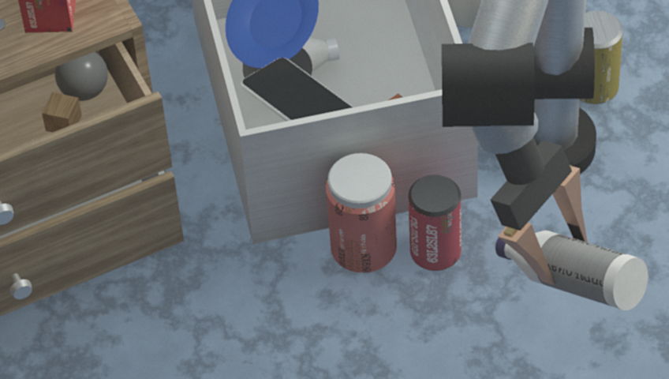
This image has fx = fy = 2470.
- Can you tell how far the can @ x=435, y=222 is from the camera? A rough figure will do. Answer in a sentence.
- The can @ x=435, y=222 sits about 3.1 m away.
- how far the spot at pixel x=323, y=162 from the ball @ x=82, y=76
A rough figure will do. Tell me briefly.
- Just about 0.3 m.
- What is the distance between the spot at pixel x=592, y=149 and the spot at pixel x=157, y=64, measured point to point? A rough figure will do. Tell me briefly.
- Just about 0.6 m.
